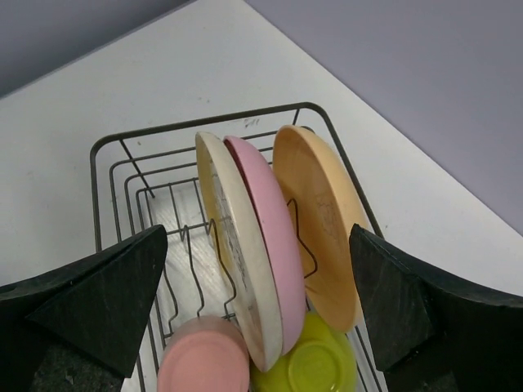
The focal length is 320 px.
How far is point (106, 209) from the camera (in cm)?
39.8
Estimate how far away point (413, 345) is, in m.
0.08
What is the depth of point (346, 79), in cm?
51.8
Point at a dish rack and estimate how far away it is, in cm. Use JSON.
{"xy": [142, 189], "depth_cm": 40.0}
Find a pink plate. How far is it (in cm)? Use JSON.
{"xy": [260, 181], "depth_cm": 22.1}
